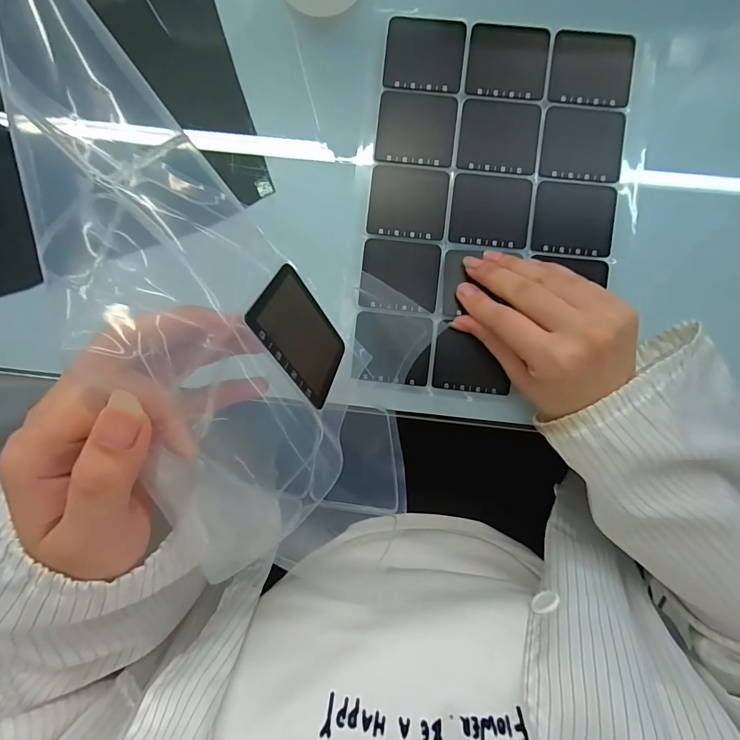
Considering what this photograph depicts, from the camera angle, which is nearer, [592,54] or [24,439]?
[24,439]

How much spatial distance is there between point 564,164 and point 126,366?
0.998ft

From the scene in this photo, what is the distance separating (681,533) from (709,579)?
0.033 meters

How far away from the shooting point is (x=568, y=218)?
287 millimetres

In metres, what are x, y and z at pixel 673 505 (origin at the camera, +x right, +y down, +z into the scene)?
(0.174, 0.078, 0.232)

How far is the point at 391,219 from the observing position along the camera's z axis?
29.1cm

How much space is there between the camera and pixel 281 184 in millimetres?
299

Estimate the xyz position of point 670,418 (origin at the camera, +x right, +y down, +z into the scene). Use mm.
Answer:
(176, 29, 236)

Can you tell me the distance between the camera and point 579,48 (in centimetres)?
28.4

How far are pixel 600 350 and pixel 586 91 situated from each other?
199 mm

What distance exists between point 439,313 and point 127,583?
0.232 meters

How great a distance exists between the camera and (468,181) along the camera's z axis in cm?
28.9

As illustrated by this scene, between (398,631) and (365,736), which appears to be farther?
(398,631)

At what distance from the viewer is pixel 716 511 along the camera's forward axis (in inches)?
9.17

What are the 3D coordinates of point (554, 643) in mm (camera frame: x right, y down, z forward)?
(100, 149, 218)

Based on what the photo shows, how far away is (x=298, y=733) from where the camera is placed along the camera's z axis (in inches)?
7.01

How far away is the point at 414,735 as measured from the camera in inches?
7.34

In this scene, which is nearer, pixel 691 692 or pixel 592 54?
pixel 691 692

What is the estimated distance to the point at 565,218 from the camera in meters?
0.287

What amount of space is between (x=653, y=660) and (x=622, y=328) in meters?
0.185

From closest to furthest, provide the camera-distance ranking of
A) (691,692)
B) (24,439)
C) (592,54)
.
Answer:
1. (24,439)
2. (691,692)
3. (592,54)

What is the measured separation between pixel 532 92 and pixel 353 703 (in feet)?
1.272

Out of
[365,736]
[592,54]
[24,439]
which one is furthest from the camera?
[592,54]
